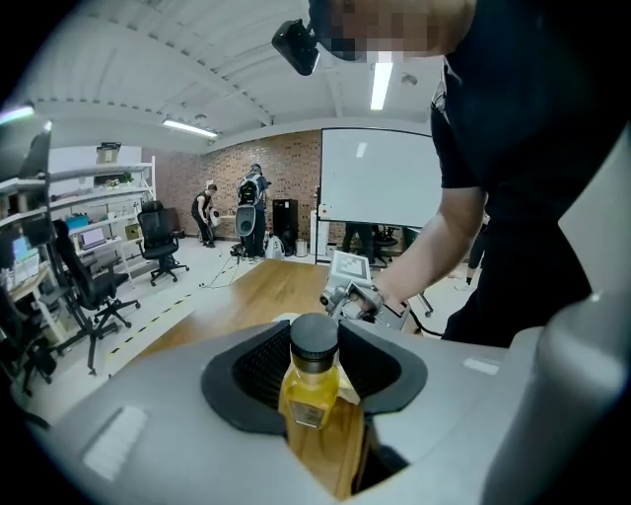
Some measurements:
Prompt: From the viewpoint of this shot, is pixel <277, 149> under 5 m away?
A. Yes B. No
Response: A

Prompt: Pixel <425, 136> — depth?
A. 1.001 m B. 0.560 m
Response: A

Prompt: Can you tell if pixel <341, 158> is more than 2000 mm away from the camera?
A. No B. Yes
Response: A

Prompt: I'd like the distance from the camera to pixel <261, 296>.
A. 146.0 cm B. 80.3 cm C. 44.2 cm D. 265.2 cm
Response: C

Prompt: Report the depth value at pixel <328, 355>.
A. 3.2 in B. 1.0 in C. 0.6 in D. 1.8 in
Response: A

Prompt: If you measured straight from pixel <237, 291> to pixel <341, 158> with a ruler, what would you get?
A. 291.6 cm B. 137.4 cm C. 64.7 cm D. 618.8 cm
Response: B

